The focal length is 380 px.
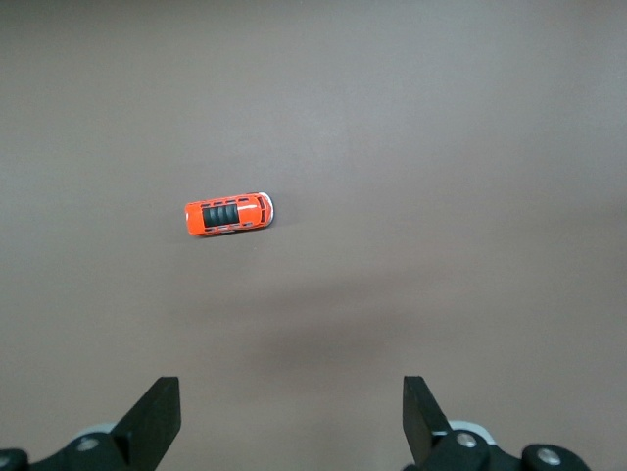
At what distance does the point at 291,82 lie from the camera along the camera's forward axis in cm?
56.3

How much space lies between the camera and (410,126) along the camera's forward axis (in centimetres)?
56.8

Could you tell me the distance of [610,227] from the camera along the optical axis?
0.583 meters

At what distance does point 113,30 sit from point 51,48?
96 mm

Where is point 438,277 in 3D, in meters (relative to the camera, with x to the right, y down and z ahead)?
(0.191, 0.058, 0.594)

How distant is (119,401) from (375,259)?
1.576 ft

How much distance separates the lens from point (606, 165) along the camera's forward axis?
573 mm

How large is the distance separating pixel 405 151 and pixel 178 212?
0.358m

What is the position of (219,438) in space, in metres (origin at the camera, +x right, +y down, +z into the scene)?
(-0.161, 0.329, 0.627)

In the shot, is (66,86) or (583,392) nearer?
(66,86)

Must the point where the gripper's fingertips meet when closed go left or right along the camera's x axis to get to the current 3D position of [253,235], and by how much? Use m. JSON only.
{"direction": "left", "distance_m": 0.088}

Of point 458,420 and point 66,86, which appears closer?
point 66,86

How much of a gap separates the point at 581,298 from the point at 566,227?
0.118 m

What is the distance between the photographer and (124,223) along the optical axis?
0.588m

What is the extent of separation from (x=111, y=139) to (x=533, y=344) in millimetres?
735

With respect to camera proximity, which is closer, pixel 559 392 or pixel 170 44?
pixel 170 44

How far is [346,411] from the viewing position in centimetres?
61.9

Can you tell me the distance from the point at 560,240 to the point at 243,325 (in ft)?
1.689

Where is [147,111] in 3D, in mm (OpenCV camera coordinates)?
(-255, -193, 569)

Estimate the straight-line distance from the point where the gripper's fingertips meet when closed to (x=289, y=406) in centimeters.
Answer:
50.3

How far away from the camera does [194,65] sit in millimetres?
560

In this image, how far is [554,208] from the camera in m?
0.581

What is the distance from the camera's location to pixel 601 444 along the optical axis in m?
0.623

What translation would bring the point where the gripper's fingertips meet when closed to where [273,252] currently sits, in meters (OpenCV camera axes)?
(-0.056, -0.042, 0.428)

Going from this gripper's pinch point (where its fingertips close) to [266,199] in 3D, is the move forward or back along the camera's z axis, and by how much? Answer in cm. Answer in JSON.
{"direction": "forward", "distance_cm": 39.5}
